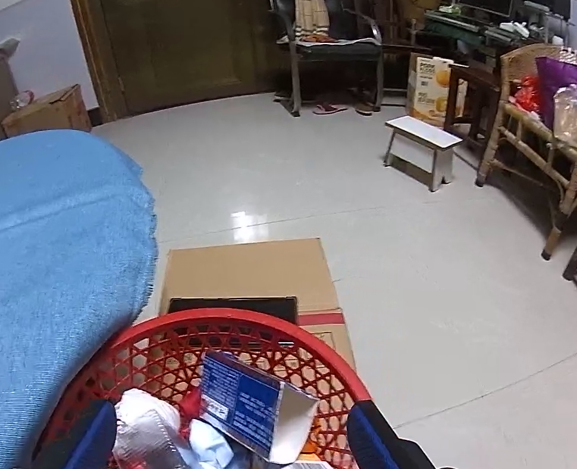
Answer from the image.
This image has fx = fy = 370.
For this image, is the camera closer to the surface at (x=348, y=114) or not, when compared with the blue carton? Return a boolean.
false
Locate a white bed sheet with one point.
not visible
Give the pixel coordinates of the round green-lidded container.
round green-lidded container not found
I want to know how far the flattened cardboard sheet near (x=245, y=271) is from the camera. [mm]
490 millimeters
